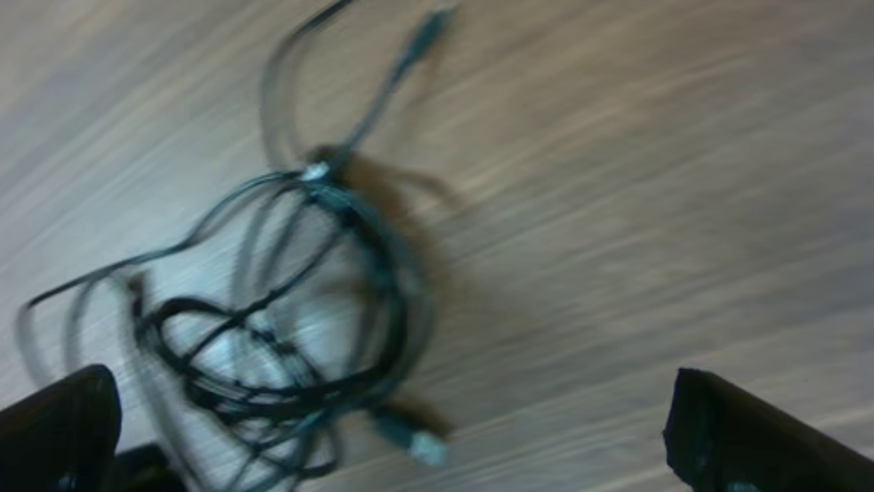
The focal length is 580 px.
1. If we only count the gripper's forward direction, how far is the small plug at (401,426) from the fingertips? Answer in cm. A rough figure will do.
11 cm
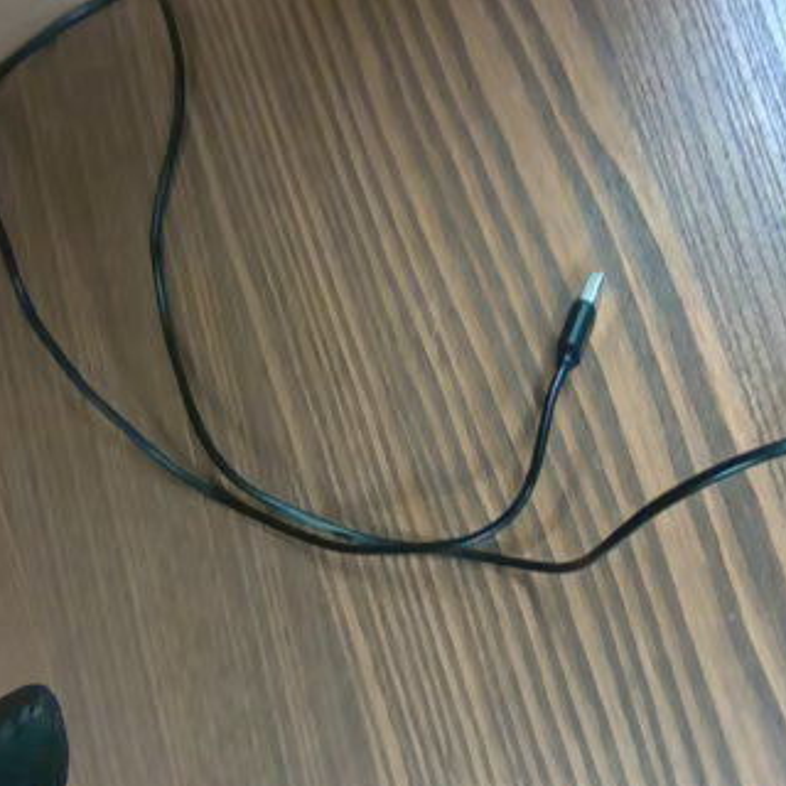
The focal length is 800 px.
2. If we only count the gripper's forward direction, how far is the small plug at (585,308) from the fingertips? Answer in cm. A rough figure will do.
18 cm
